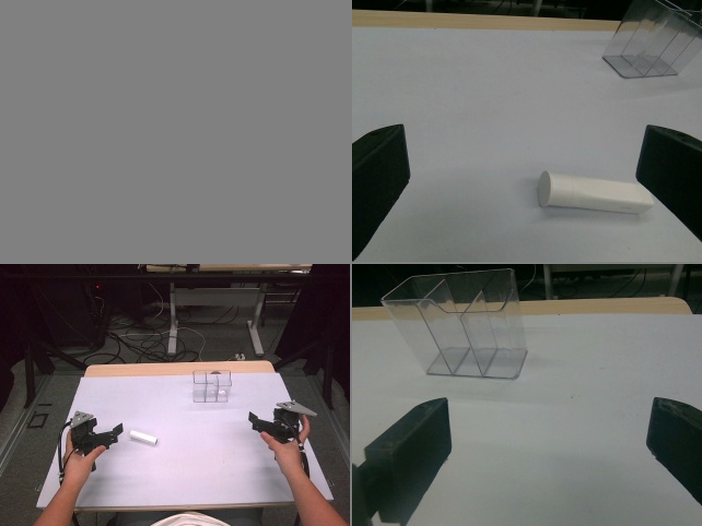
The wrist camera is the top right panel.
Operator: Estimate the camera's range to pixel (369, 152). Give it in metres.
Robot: 0.064 m
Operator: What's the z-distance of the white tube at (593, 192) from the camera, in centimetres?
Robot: 19.0 cm
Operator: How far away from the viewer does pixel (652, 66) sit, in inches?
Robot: 14.9 in
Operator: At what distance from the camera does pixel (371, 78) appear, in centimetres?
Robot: 23.6 cm
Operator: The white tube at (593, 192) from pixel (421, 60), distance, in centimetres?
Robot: 24.0 cm
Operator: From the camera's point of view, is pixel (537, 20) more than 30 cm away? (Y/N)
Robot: Y
